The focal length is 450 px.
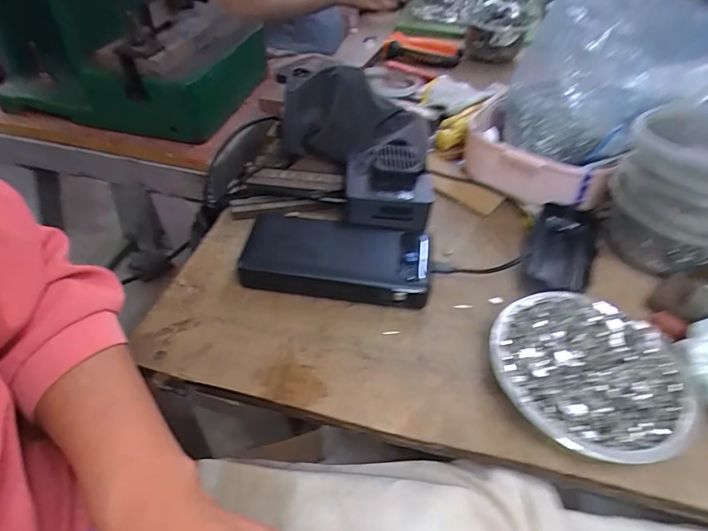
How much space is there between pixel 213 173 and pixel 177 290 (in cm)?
24.3

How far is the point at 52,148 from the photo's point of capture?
60.1cm

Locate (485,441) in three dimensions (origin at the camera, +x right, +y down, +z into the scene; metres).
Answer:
(0.083, 0.112, 0.292)

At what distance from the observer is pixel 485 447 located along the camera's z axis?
289mm

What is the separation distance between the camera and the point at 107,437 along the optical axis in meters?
0.225

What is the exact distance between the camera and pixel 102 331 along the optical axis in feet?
0.881

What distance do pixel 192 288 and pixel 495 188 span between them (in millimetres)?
296

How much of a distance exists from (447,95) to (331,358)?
39.7 cm

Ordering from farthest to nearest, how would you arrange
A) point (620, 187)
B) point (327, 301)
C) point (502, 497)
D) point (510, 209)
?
1. point (510, 209)
2. point (620, 187)
3. point (327, 301)
4. point (502, 497)

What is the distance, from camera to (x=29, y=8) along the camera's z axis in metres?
0.577

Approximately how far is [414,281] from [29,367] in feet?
0.823

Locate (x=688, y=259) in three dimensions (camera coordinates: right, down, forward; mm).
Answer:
(267, -5, 373)

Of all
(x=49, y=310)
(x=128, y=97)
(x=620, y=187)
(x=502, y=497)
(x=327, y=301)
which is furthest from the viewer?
(x=128, y=97)

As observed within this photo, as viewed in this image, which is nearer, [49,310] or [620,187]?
[49,310]

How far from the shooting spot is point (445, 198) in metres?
0.456

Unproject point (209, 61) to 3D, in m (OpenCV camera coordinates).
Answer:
(-0.184, -0.259, 0.566)

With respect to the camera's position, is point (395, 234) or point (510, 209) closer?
point (395, 234)

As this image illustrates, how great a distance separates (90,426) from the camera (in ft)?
0.741

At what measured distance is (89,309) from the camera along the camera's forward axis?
0.274 m

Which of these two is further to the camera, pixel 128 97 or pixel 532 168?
pixel 128 97

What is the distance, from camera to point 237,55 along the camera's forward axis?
1.819 feet

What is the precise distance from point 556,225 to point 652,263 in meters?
0.081

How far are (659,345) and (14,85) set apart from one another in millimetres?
809
